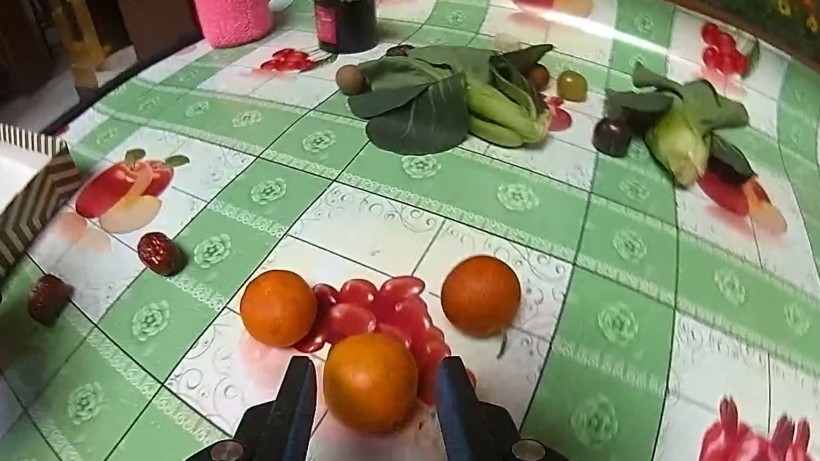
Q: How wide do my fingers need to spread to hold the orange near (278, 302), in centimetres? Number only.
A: 3.0
